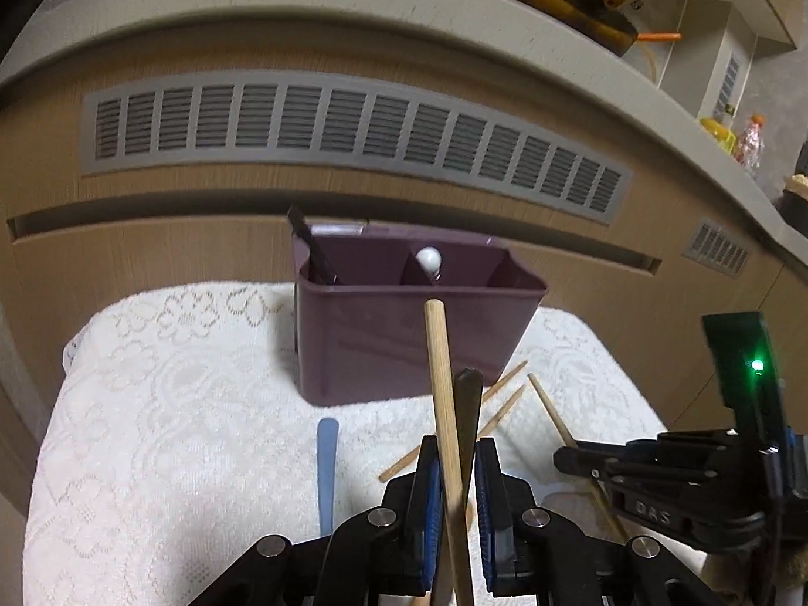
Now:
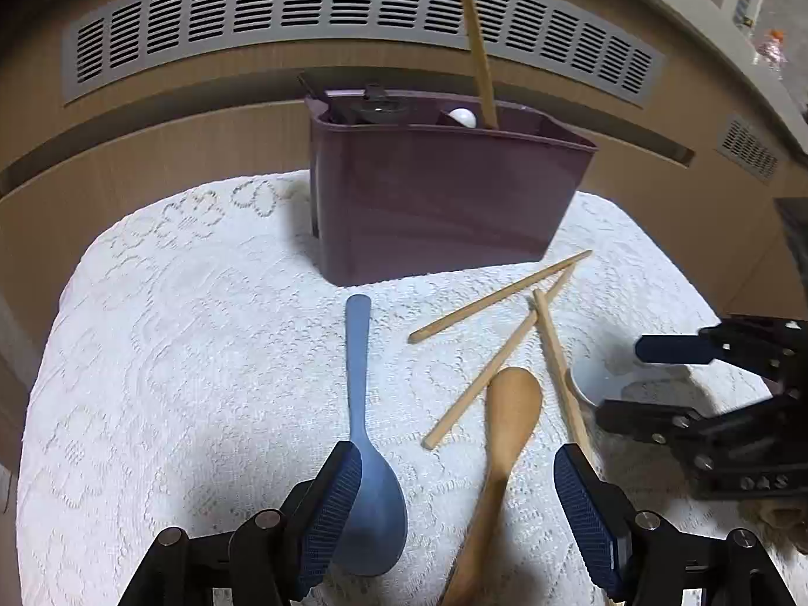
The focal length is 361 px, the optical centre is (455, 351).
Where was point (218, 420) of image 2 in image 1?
[211, 511]
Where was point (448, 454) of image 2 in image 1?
hidden
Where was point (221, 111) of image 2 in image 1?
[221, 218]
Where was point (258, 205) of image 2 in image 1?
[249, 314]
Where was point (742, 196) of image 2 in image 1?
[710, 295]
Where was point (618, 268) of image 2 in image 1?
[567, 389]
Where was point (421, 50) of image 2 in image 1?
[401, 180]
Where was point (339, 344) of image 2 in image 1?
[311, 461]
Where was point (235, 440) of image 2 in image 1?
[225, 528]
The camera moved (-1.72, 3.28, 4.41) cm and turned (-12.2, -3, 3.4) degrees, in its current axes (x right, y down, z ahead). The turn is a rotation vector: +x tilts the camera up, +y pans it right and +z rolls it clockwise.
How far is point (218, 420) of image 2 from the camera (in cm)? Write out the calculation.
In image 1: (211, 511)
Lens distortion: too large to triangulate
Estimated depth ~ 14.3 cm
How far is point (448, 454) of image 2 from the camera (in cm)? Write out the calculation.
In image 1: hidden, so can't triangulate
Estimated depth ~ 16.1 cm
